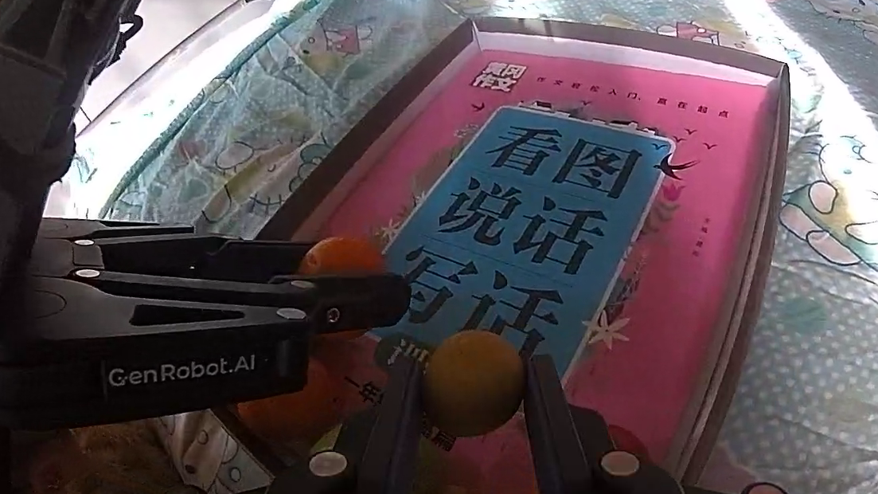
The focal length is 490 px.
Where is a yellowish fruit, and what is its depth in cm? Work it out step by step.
Pixel: (474, 375)
Edge pixels: (474, 330), (474, 435)
Span in pixels = 435 - 330 = 105 px
True span ≈ 2.7 cm
Depth = focal length · true span / span in pixels = 490 · 2.7 / 105 = 12.6 cm
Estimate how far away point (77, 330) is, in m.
0.07
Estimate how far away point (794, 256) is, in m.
0.20
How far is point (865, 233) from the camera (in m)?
0.19
